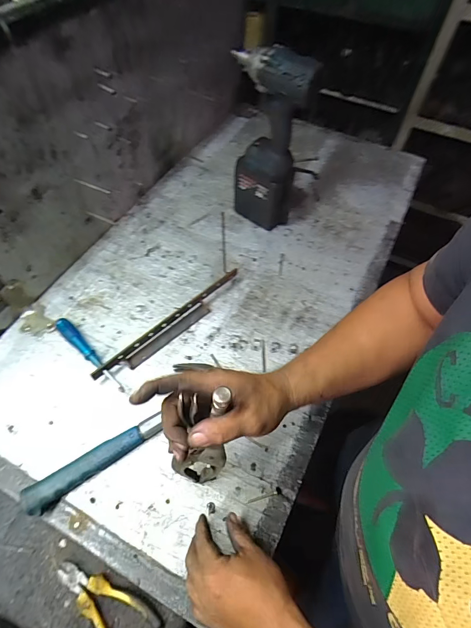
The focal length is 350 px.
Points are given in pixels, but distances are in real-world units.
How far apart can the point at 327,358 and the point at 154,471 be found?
0.33m

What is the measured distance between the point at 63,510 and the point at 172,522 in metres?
0.16

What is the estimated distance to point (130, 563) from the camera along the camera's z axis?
1.565 feet

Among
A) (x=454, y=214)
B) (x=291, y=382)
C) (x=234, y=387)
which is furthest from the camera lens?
(x=454, y=214)

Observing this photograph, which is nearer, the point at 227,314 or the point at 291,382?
the point at 291,382

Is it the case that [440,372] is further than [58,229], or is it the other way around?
[58,229]

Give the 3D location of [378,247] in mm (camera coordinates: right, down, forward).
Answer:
(332, -154, 816)

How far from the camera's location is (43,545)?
0.51m

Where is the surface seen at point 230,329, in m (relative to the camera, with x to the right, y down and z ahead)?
(-0.009, 0.030, 0.673)

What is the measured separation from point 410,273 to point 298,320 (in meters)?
0.27

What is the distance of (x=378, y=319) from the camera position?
0.43 meters

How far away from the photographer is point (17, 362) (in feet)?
2.03

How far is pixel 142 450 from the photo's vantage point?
0.55 metres

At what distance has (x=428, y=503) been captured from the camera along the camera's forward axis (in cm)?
25.8

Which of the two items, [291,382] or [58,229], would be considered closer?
[291,382]

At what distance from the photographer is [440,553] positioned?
23.7 centimetres

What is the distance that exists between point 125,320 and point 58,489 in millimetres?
296

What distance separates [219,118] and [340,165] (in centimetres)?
38.0

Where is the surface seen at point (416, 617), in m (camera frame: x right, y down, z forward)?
(0.133, 0.224, 0.259)

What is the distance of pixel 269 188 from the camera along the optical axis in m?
0.73

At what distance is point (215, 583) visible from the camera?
390 millimetres

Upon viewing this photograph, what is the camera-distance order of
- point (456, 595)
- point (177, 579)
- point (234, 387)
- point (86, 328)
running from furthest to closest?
point (86, 328) > point (177, 579) > point (234, 387) > point (456, 595)

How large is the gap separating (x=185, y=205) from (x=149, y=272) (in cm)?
21.9
